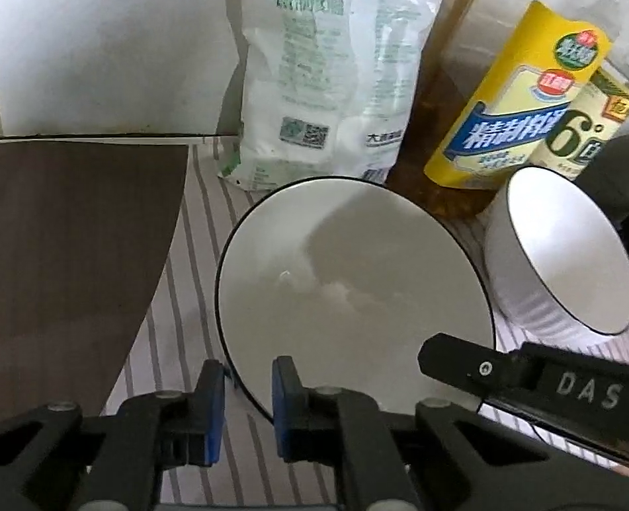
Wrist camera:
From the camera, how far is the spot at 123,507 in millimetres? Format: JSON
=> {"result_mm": 58}
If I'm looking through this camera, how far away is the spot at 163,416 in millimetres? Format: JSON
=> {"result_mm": 92}
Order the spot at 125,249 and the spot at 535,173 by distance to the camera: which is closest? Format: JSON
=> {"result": "spot at 125,249"}
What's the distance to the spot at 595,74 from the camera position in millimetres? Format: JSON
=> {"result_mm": 242}
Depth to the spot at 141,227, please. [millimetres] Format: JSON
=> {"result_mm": 252}
